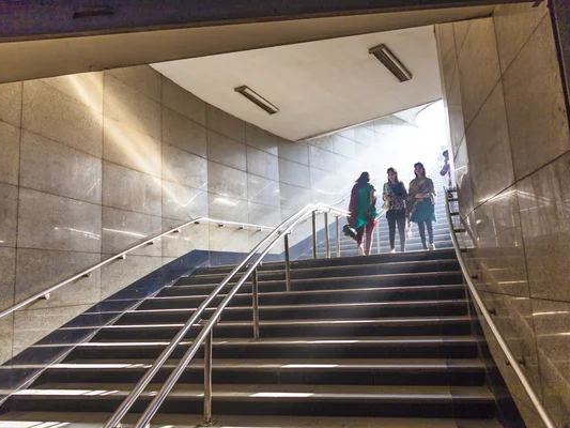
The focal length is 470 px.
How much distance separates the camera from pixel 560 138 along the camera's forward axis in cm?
166

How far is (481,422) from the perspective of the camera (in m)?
2.78

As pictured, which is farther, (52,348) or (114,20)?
(52,348)

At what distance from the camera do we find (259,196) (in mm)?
8785

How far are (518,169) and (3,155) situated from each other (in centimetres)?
414

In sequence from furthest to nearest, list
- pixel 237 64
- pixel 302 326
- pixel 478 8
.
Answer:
pixel 237 64 → pixel 302 326 → pixel 478 8

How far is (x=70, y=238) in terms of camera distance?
4853 mm

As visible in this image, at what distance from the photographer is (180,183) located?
6852mm

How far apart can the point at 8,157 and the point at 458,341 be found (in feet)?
13.6

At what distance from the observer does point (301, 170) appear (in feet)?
33.3

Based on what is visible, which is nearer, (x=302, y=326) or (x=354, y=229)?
(x=302, y=326)

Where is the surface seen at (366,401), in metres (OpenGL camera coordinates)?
(0.53, -1.22, -3.03)

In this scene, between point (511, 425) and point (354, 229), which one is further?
point (354, 229)

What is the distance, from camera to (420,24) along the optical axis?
242 cm

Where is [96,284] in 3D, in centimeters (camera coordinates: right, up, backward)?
(-204, -76, -511)

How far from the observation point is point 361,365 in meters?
3.40

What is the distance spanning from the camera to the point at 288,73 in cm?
682

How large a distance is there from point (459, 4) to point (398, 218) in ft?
16.8

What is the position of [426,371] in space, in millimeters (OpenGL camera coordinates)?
(985, -1101, -3239)

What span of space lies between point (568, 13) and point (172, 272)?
5646 millimetres

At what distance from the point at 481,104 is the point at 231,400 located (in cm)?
251

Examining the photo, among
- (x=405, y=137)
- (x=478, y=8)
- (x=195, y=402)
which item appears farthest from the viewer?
(x=405, y=137)

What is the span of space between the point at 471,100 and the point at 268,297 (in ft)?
9.59
